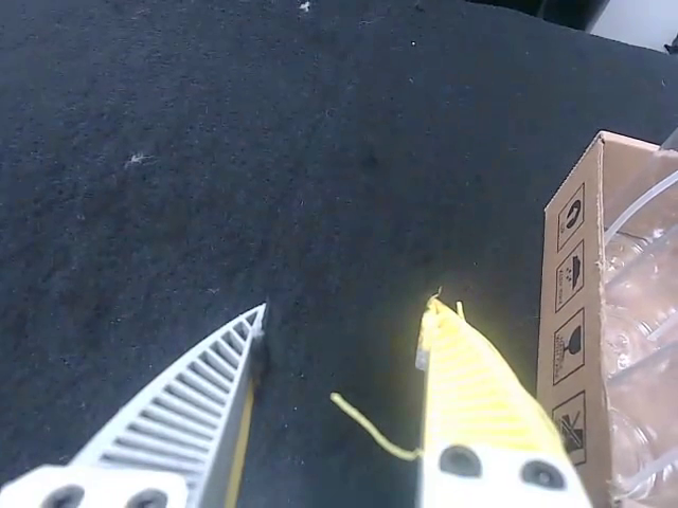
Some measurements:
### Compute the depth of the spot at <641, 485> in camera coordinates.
approximately 16.6 centimeters

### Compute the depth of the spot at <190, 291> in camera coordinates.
approximately 20.3 centimeters

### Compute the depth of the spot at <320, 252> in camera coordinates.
approximately 22.1 centimeters

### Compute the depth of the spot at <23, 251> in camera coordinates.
approximately 20.5 centimeters

